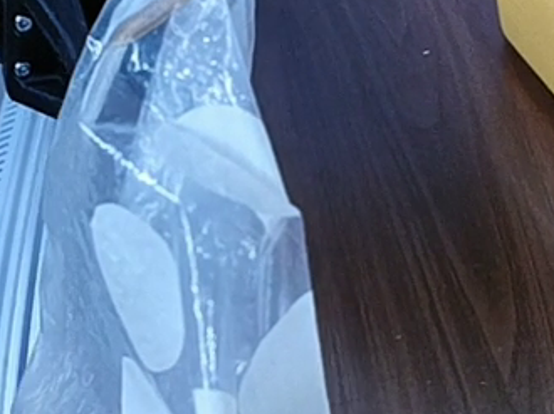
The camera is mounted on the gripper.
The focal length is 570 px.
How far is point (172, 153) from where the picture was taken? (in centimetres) ~12.2 cm
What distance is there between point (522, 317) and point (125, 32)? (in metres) ~0.260 m
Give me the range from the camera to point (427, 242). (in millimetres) ~338 mm
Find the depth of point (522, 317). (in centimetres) ~29.5 cm
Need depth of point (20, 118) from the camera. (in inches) ~20.9 in
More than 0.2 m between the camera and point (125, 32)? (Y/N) N
